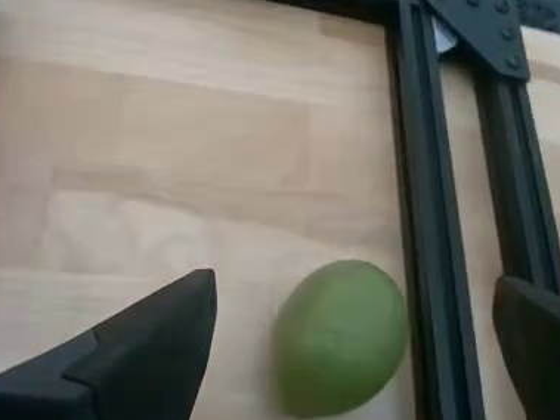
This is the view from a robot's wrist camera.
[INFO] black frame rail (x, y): (433, 237)
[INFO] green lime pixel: (340, 336)
